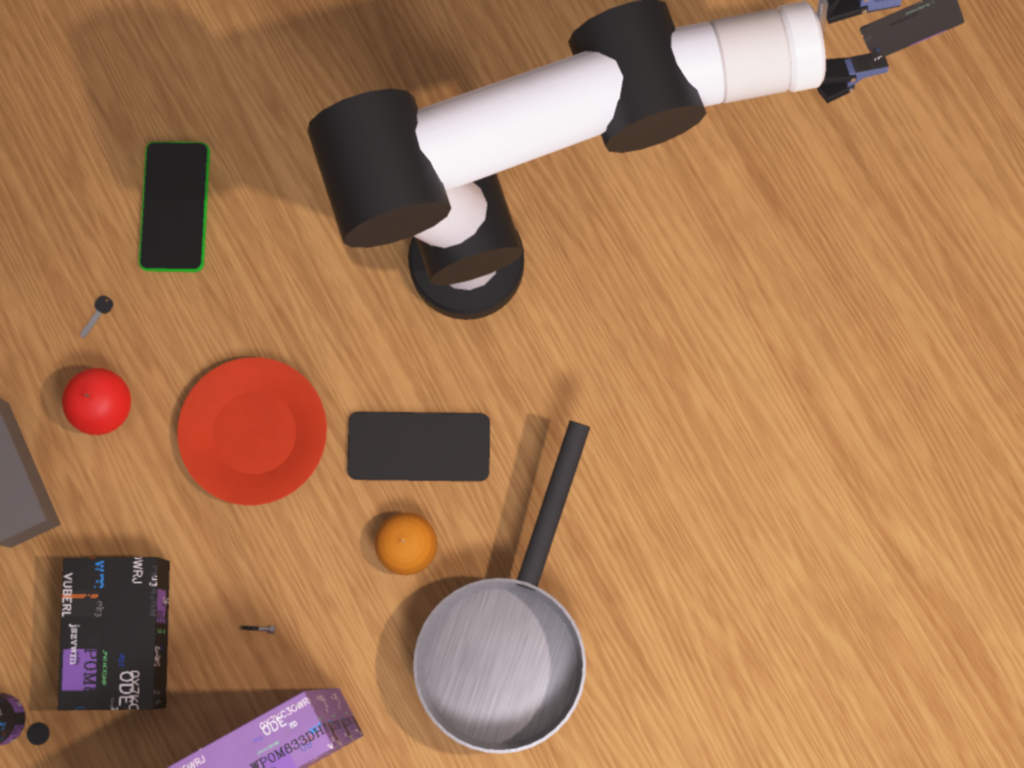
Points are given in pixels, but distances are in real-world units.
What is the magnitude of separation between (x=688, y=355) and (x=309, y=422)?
0.411 meters

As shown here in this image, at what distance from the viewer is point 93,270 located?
1.782 metres

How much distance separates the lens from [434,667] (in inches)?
67.01

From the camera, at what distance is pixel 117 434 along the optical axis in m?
1.751

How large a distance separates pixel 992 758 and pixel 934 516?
0.254m

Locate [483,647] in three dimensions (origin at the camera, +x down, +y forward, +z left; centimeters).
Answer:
(27.4, 170.5, 3.0)

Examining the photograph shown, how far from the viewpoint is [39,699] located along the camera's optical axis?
1.704m

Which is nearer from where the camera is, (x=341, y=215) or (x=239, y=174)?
(x=341, y=215)

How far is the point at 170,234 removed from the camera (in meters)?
1.780

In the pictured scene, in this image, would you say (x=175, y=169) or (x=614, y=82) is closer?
(x=614, y=82)

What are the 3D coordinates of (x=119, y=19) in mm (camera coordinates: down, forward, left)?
(-407, 1832, 439)

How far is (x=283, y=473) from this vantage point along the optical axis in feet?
5.685

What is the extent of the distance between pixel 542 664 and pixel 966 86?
786 millimetres

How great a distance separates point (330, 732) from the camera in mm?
1454

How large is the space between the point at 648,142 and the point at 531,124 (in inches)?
5.55

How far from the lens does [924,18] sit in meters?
1.454

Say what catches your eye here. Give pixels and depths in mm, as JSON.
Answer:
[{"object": "phone", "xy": [418, 446], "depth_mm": 1738}, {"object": "coin", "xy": [38, 733], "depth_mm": 1696}]

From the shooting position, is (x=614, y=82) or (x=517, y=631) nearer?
(x=614, y=82)
